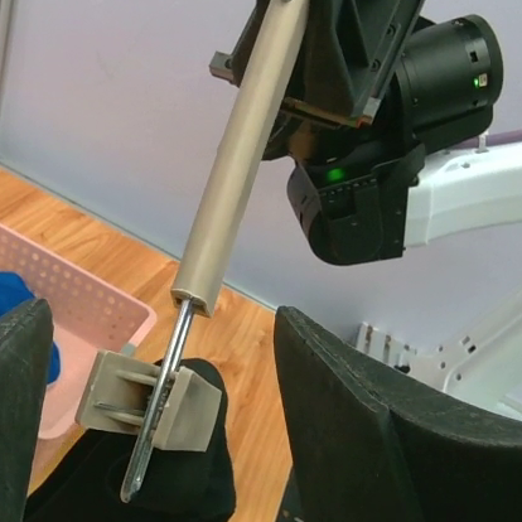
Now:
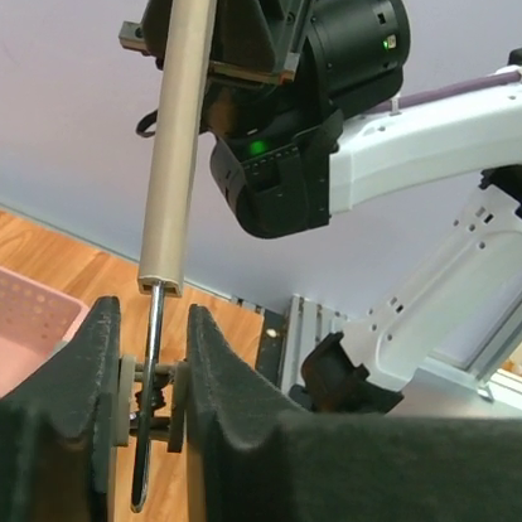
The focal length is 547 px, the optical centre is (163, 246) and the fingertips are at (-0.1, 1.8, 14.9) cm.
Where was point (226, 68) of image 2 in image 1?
[306, 107]
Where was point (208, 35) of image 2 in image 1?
[282, 83]
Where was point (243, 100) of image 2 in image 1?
[327, 128]
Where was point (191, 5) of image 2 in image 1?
[268, 55]
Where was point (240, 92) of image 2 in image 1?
[319, 126]
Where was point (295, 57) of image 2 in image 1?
[376, 102]
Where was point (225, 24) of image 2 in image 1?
[308, 69]
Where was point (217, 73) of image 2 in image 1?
[297, 110]
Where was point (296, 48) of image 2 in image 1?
[379, 93]
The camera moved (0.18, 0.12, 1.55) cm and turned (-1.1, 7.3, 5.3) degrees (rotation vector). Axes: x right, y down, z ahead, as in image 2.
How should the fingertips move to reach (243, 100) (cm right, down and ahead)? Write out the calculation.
Match in image 1: (327, 128)
Lens distortion: small
With the camera's turn undone = (327, 128) rotated by (1.1, -7.3, -5.3) degrees = (242, 109)
Parallax in y = 109 − 100 = 9 px, too small to triangulate
Depth ≈ 30.6 cm
Right of the camera = (x − centre x) × depth / focal length = (243 − 163) × 30.6 / 547 = 4.5 cm
Down from the camera = (y − centre y) × depth / focal length = (100 − 246) × 30.6 / 547 = -8.2 cm
Offset = (right, down, depth) − fingertips = (4.5, -8.2, 30.6) − (-0.1, 1.8, 14.9) = (4.6, -10.0, 15.7) cm
Between the fingers? no
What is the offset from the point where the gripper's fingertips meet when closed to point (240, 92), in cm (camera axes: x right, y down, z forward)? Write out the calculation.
Match in image 1: (319, 126)
Lens distortion: too large to triangulate
Depth ≈ 30.0 cm
Right of the camera = (x − centre x) × depth / focal length = (240 − 163) × 30.0 / 547 = 4.2 cm
Down from the camera = (y − centre y) × depth / focal length = (92 − 246) × 30.0 / 547 = -8.4 cm
Offset = (right, down, depth) − fingertips = (4.2, -8.4, 30.0) − (-0.1, 1.8, 14.9) = (4.3, -10.2, 15.1) cm
Between the fingers? no
